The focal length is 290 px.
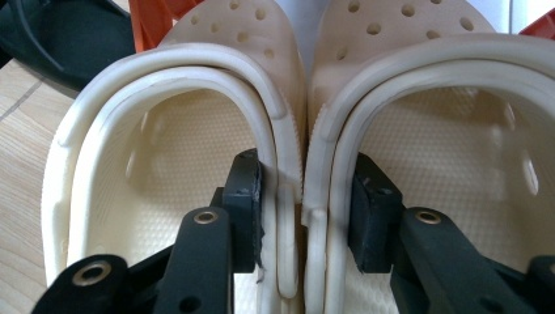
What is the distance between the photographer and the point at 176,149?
0.172m

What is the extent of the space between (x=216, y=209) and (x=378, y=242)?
44 mm

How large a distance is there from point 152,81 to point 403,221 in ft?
0.287

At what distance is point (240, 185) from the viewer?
8.0 cm

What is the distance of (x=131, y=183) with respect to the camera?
16.3 centimetres

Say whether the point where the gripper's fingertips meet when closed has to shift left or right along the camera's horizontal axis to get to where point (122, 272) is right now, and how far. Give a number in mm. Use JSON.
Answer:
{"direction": "left", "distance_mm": 40}

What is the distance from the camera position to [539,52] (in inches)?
2.86

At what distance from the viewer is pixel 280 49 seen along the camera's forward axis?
0.136 meters

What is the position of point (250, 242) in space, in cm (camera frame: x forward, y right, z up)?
(7.8, -0.7, -2.4)

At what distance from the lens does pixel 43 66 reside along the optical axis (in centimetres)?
26.9

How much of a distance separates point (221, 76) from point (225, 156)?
83 millimetres

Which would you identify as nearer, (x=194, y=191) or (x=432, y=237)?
(x=432, y=237)

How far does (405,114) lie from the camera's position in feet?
0.488

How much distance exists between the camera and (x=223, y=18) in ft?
0.490

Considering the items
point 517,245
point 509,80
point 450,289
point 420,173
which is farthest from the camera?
point 420,173

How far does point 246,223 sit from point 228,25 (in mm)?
111

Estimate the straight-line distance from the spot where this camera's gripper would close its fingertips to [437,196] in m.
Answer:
0.068

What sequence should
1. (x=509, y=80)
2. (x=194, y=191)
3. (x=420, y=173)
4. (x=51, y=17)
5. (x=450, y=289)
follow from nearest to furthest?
(x=450, y=289)
(x=509, y=80)
(x=420, y=173)
(x=194, y=191)
(x=51, y=17)

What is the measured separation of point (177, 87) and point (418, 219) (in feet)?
0.271

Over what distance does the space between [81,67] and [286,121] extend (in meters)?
0.252

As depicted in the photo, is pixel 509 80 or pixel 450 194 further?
pixel 450 194

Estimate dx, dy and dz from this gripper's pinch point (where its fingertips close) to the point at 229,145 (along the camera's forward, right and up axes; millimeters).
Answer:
(58, -37, 13)

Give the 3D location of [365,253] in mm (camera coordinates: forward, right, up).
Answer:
(77, 24, -26)

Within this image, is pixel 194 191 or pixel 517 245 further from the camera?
pixel 194 191

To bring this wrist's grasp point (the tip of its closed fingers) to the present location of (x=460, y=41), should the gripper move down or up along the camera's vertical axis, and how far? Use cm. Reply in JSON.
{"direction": "up", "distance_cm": 3.7}

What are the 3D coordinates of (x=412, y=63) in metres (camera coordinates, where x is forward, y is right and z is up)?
(0.077, 0.037, 0.026)

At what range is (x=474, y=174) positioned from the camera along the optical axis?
0.427ft
